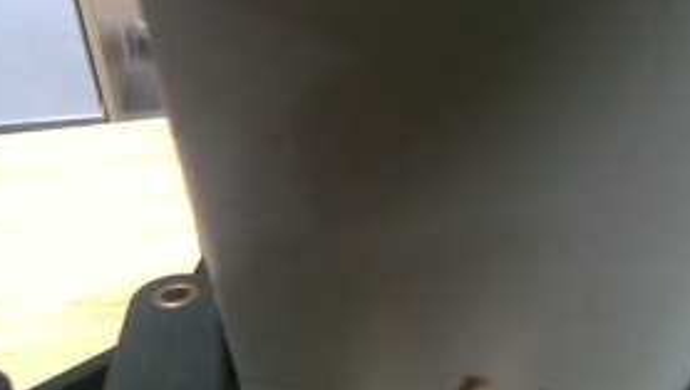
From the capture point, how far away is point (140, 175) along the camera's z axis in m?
0.355

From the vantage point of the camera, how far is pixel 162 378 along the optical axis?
0.063m

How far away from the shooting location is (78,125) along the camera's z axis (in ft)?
4.734

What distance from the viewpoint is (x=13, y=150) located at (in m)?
0.371

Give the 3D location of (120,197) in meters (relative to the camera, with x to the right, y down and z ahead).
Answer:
(-0.140, 0.001, 0.335)

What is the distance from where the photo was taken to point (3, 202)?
0.327 meters

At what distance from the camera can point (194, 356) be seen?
2.65 inches

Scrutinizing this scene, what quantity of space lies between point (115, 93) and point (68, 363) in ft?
4.538

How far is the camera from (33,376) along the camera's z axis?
0.235m

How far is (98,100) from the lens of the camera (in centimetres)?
141.8

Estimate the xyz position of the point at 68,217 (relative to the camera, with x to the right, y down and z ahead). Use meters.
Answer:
(-0.164, 0.013, 0.319)

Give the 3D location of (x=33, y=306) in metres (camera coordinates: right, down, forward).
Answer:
(-0.153, 0.055, 0.265)

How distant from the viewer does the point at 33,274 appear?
282 millimetres
